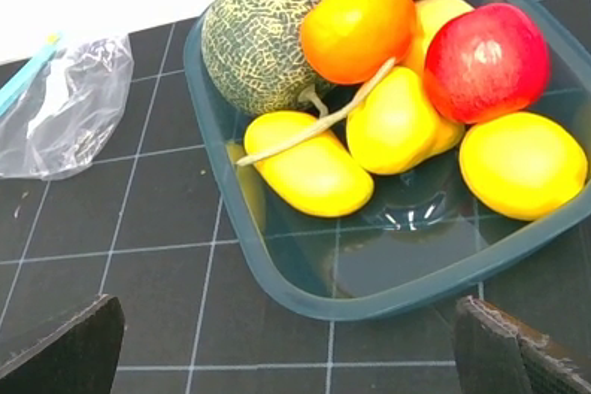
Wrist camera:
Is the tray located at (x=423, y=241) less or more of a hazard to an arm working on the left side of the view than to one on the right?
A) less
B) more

A

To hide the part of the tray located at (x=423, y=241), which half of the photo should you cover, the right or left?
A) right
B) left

A

